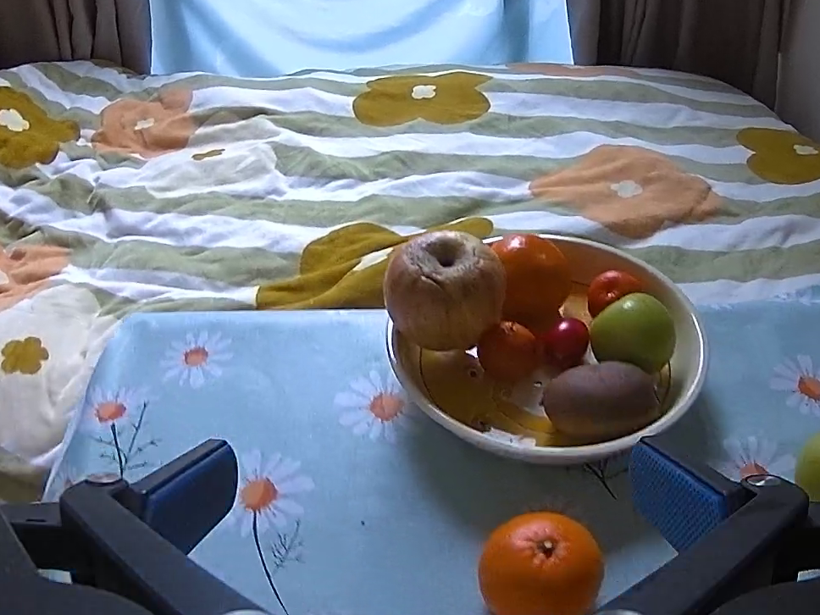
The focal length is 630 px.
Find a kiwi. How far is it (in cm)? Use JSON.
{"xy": [604, 401], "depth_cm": 33.2}
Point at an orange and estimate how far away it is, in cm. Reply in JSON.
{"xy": [538, 565], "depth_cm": 25.6}
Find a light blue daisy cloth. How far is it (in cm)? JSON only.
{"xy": [364, 512], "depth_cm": 32.7}
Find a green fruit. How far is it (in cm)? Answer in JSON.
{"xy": [633, 331], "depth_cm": 36.1}
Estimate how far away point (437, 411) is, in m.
0.334
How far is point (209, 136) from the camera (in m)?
1.115
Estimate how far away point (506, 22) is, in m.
1.550
